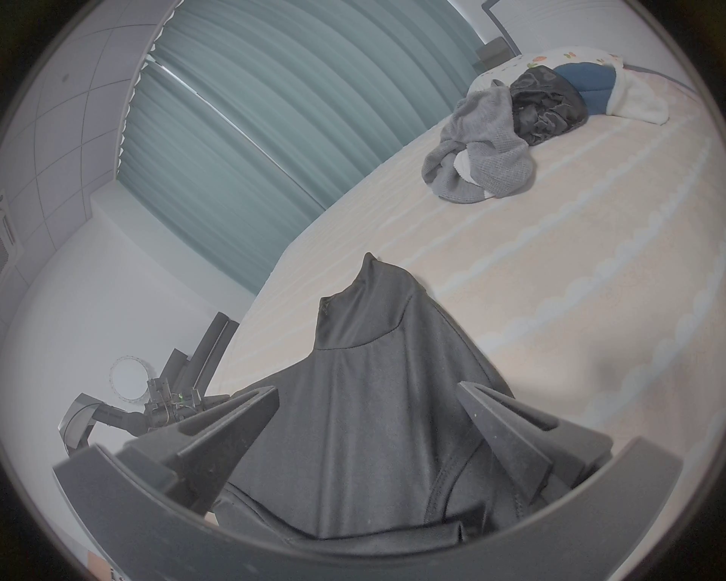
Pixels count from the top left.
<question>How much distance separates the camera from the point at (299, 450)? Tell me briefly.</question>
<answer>Somewhere near 0.181 meters.</answer>
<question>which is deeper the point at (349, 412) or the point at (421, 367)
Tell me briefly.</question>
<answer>The point at (349, 412) sits farther back.</answer>
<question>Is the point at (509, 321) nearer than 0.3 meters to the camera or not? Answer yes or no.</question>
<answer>yes</answer>
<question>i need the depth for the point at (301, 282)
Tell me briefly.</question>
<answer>I'd say 0.562 meters.</answer>
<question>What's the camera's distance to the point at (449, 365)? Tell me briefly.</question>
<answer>0.139 meters from the camera.</answer>
